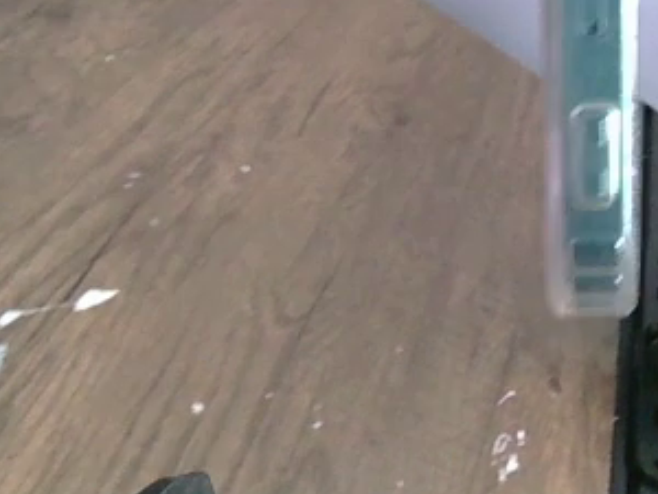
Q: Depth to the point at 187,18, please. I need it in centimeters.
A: 56.7 cm
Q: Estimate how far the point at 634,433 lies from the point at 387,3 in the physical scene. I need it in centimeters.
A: 38.4 cm
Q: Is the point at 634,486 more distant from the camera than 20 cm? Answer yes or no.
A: yes
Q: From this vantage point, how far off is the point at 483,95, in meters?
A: 0.664 m
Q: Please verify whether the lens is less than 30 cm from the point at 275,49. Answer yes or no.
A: no
